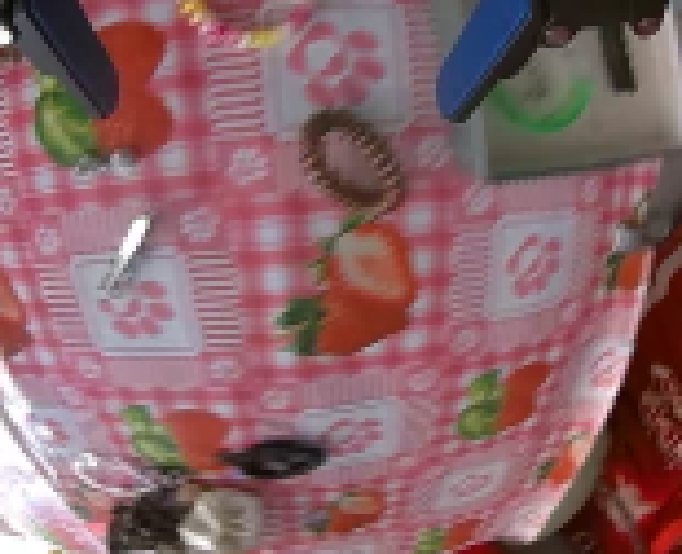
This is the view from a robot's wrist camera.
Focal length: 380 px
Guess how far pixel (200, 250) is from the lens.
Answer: Looks like 0.194 m.
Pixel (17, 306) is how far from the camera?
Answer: Approximately 0.189 m.
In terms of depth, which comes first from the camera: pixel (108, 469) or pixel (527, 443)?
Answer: I'd say pixel (108, 469).
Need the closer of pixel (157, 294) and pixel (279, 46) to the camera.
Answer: pixel (279, 46)
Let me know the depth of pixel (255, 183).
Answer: I'd say 0.184 m.
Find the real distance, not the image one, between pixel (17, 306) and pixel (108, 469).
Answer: Around 0.170 m.
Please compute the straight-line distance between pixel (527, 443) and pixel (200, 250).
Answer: Straight line: 0.343 m.
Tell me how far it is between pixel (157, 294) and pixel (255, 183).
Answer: Approximately 0.087 m.
